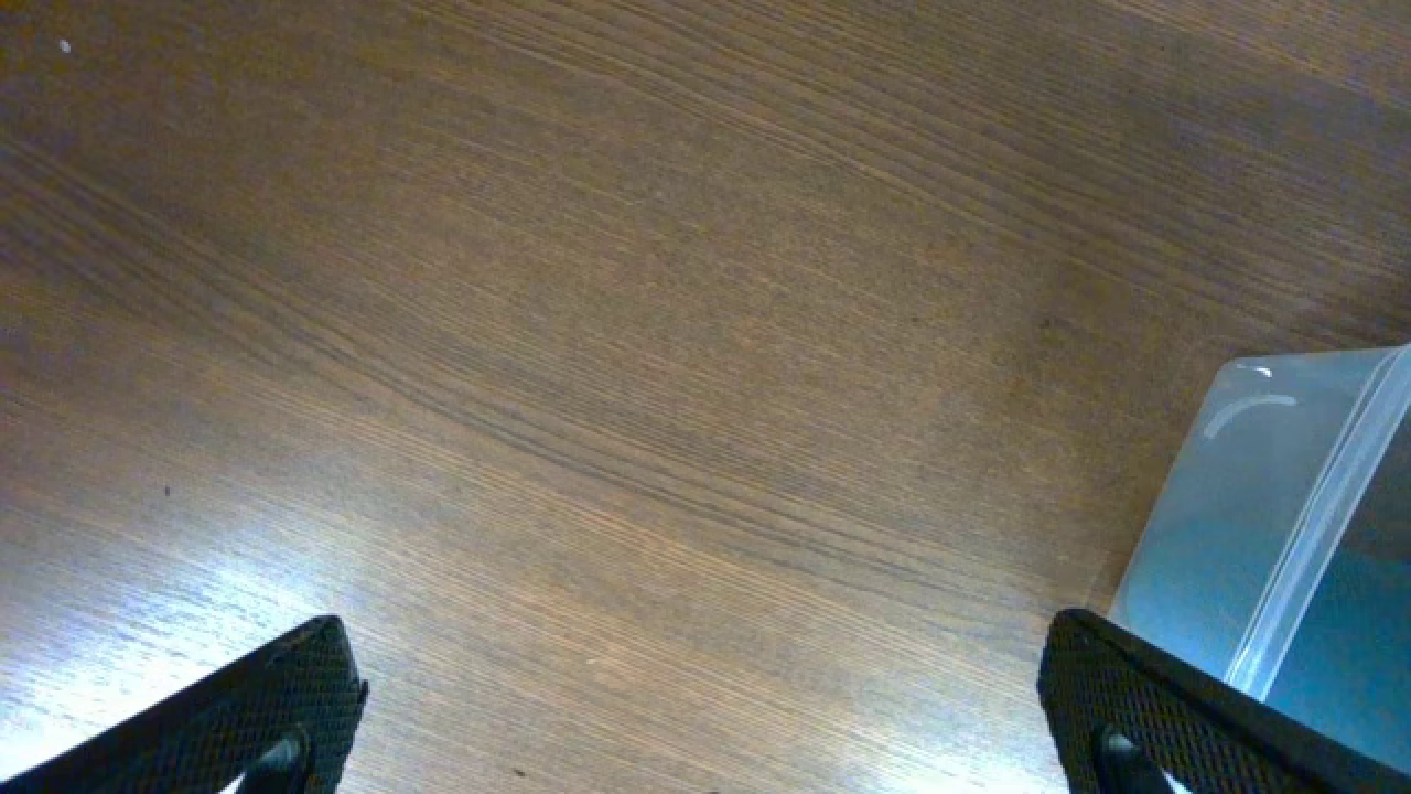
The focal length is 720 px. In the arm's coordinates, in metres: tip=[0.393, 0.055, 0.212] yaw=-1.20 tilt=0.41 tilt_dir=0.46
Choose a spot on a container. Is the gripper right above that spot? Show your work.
Container: pixel (1266, 583)
Spot straight below the gripper: (724, 452)
Error right in the picture: about 0.161 m
Error up in the picture: about -0.024 m
Picture right, in the arm's axes = (cos(yaw), sin(yaw)) = (cos(-1.20), sin(-1.20)) = (0.362, -0.932)
Picture up, in the arm's axes = (-sin(yaw), cos(yaw)) = (0.932, 0.362)
Move = error right * picture right + error up * picture up = 0.161 * (0.362, -0.932) + (-0.024) * (0.932, 0.362) = (0.036, -0.159) m
Goal = tip + move = (0.393, 0.055) + (0.036, -0.159) = (0.429, -0.104) m
Distance to move = sqrt(0.036^2 + (-0.159)^2) = 0.163 m
Lined up (within 0.02 m)? 0.163 >= 0.02, so no
